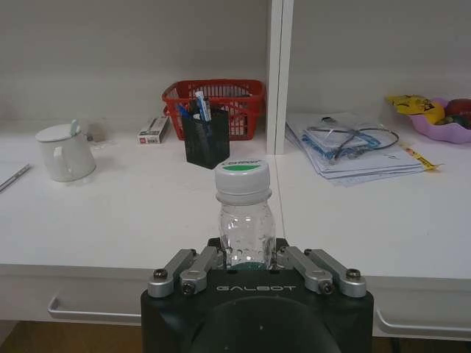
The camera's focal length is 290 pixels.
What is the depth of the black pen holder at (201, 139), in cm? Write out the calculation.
Real span: about 9.2 cm
Opposite edges: (184, 140), (228, 138)
Apparent span = sqrt((228 - 184)^2 + (140 - 138)^2) = 44 px
Depth = focal length * real span / apparent span = 290 * 9.2 / 44 = 60.6 cm
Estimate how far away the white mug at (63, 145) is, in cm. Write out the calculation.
Real span: about 11.5 cm
Opposite edges: (56, 126), (76, 180)
Apparent span = sqrt((76 - 56)^2 + (180 - 126)^2) = 58 px
Depth = focal length * real span / apparent span = 290 * 11.5 / 58 = 57.5 cm
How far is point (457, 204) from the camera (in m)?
0.491
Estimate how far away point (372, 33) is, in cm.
72.1
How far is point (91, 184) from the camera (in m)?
0.578
